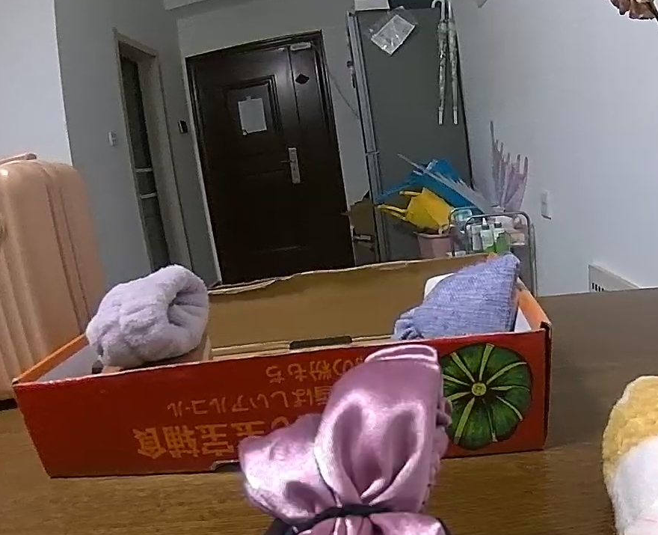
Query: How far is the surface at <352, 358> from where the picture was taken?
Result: 0.28 meters
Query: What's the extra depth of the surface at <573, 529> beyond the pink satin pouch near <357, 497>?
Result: 0.09 meters
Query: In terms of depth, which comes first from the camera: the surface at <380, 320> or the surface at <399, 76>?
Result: the surface at <380, 320>
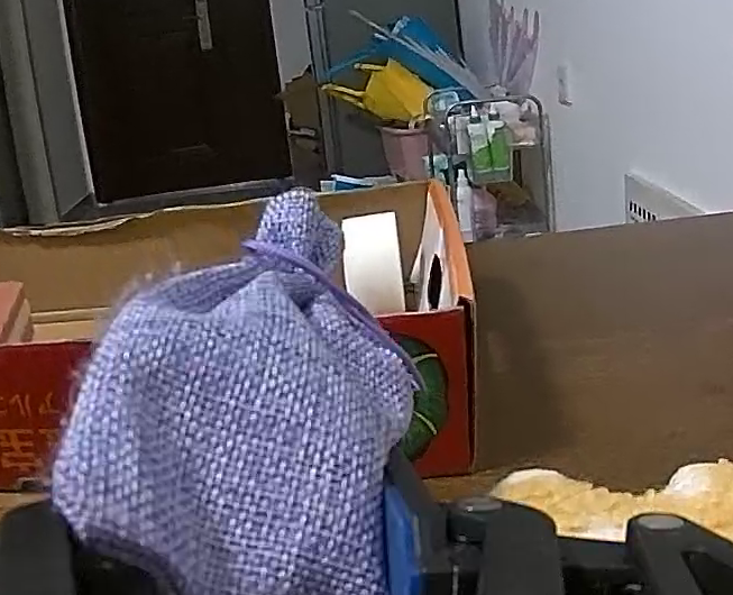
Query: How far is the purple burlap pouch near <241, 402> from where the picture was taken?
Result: 0.12 meters
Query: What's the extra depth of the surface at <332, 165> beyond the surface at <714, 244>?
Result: 2.59 meters
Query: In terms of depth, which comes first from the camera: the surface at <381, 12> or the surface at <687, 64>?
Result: the surface at <687, 64>
